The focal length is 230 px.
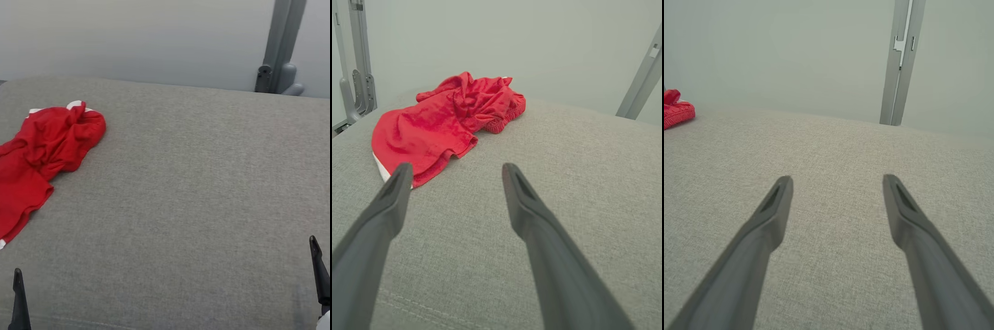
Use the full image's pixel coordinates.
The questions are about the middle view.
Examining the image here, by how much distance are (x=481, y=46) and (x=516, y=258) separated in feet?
2.236

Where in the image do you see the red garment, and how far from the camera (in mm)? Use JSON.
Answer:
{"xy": [441, 123], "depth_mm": 298}

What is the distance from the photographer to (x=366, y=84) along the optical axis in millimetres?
762

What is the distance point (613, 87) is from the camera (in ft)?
2.604

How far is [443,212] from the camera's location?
0.701 ft

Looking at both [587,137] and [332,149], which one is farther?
[587,137]

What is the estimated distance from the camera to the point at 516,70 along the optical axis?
0.751 m

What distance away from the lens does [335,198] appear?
19.6 centimetres

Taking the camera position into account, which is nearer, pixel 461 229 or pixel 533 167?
pixel 461 229

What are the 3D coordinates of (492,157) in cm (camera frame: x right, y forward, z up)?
(-0.6, 29.0, 1.0)

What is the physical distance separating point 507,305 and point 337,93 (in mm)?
799

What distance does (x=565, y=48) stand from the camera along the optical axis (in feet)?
2.345

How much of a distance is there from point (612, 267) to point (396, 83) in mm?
825

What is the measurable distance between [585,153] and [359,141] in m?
0.312

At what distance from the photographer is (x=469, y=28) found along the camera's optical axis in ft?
2.196

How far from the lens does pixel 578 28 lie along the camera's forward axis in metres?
0.682

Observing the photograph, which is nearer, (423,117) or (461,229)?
(461,229)

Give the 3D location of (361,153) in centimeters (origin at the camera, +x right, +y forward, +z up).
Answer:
(-16.7, 25.1, 1.5)
